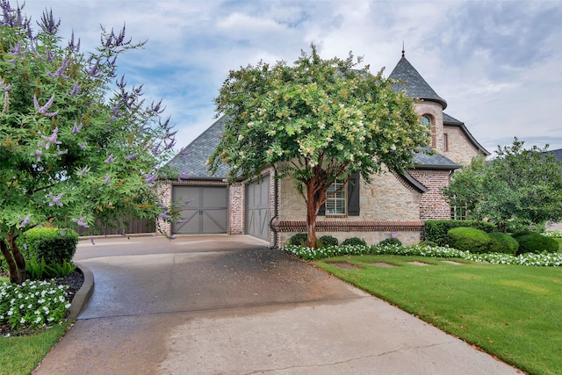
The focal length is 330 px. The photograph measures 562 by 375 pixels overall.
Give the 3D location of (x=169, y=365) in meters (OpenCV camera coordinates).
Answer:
(-1.11, 1.77, 3.25)

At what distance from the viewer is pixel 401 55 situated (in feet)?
70.6

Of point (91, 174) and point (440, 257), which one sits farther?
point (440, 257)

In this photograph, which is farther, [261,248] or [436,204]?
[436,204]

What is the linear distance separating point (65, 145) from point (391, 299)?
525 cm

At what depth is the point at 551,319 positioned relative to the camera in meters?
4.57

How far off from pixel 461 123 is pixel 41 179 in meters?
22.2

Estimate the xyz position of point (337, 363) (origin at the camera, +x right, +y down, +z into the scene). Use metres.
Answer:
(0.57, 1.78, 3.31)

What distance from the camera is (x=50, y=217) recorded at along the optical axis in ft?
12.5

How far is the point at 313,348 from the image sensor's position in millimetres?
3654

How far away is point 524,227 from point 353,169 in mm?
6525

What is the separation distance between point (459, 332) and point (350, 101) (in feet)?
18.5

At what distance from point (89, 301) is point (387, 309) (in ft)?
15.7

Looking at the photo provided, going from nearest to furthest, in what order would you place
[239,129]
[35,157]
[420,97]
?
[35,157]
[239,129]
[420,97]

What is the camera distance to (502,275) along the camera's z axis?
24.4ft

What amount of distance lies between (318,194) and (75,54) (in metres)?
7.59

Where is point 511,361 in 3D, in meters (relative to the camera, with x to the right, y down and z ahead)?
(2.38, 1.79, 3.38)

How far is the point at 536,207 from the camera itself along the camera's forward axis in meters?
10.0

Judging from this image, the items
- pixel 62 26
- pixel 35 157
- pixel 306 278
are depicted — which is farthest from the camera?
pixel 306 278

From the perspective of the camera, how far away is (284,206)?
35.2ft

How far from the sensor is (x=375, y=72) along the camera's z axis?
961 cm

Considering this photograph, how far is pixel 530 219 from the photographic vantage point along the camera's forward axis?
10.4m
